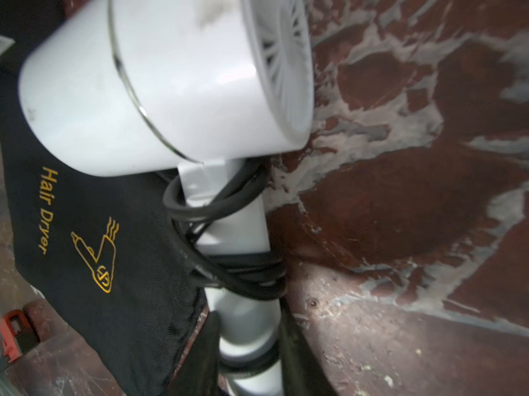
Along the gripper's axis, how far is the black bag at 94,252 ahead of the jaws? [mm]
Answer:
96 mm
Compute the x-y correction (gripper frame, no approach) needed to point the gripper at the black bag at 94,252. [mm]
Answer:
142 mm left; 47 mm down
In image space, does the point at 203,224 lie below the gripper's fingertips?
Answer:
no
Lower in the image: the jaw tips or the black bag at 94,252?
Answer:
the jaw tips
